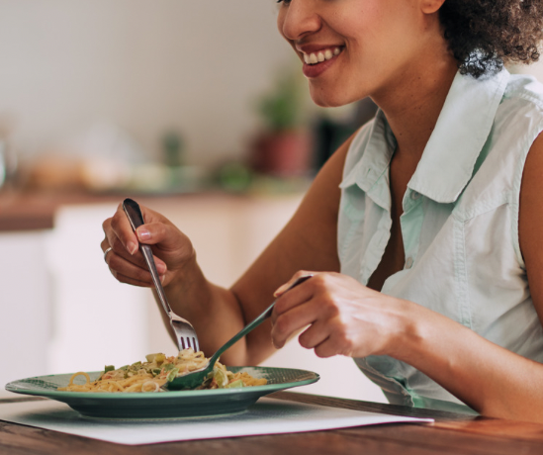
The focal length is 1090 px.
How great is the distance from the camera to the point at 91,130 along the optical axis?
13.9ft

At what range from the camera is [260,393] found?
1097 mm

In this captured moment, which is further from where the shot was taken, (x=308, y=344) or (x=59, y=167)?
(x=59, y=167)

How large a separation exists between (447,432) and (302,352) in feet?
7.94

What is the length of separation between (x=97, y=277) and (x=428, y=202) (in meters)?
2.14

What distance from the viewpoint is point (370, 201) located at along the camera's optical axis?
64.0 inches

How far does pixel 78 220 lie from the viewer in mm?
3499

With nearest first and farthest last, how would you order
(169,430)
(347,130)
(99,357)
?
1. (169,430)
2. (99,357)
3. (347,130)

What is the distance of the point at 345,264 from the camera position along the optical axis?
166 centimetres

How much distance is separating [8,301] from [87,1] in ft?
5.79

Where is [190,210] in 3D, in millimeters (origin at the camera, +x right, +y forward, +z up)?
(-270, 3637, 58)

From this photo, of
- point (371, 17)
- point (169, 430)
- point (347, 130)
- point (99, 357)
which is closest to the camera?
point (169, 430)

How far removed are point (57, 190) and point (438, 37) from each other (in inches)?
103

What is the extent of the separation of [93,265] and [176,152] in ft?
3.08

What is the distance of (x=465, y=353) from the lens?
118 cm

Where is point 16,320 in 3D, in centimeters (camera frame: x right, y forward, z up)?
(-67, 290, -25)

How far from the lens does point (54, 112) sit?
14.0ft

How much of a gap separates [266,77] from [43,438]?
3538 millimetres

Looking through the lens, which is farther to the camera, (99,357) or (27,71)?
(27,71)

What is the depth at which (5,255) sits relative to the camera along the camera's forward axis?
2.91 m

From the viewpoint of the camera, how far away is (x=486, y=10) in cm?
149

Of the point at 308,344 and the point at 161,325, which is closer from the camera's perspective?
the point at 308,344

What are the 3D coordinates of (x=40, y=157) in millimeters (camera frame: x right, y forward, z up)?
(-882, 4154, 266)
